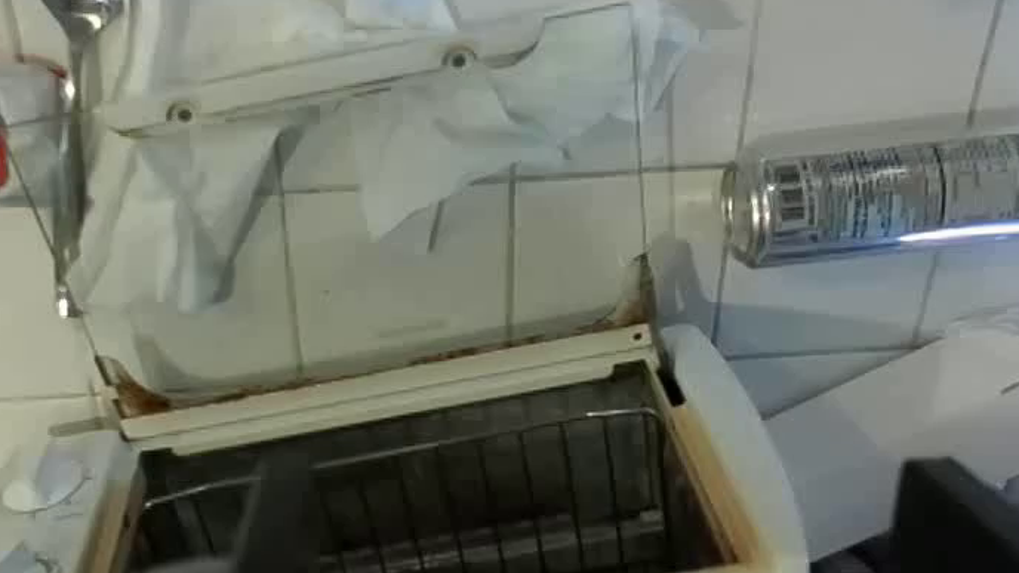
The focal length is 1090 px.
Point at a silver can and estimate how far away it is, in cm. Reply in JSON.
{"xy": [821, 205], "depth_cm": 48.8}
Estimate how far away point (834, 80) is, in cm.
51.4
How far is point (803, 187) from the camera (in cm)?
48.7
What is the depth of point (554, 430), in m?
0.571
